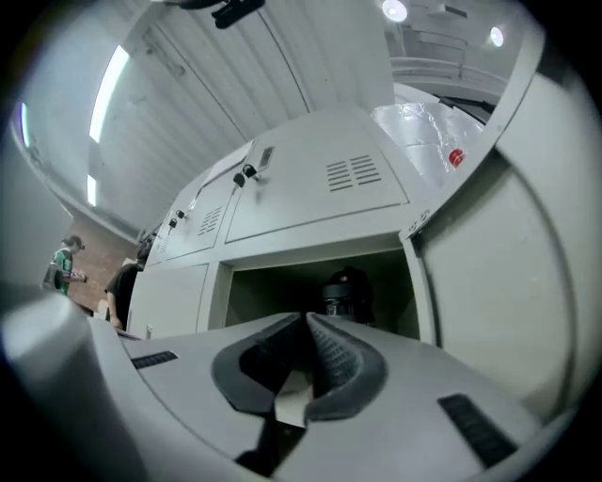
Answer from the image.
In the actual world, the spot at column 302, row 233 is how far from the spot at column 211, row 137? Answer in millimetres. roughly 2020 mm
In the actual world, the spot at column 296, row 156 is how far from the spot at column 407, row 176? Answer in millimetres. roughly 200 mm
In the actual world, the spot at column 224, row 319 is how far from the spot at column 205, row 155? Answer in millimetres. roughly 2166 mm
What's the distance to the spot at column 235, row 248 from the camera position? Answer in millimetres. roughly 205 mm
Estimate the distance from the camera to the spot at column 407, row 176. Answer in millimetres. roughly 143 mm
